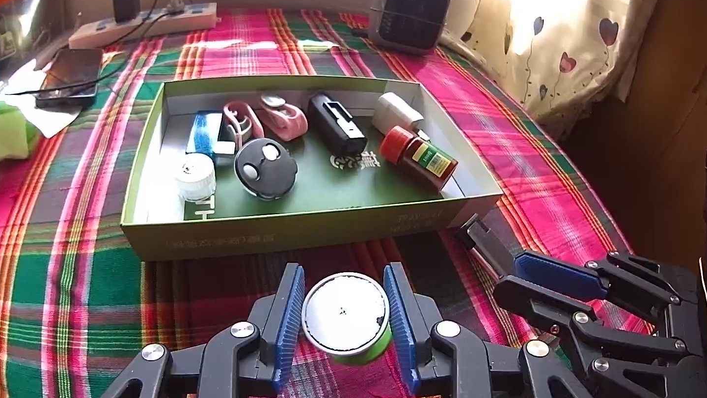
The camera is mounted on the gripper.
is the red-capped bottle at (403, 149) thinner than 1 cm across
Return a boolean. False
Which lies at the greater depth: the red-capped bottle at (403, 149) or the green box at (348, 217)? red-capped bottle
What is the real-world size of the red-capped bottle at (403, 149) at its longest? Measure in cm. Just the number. 5.7
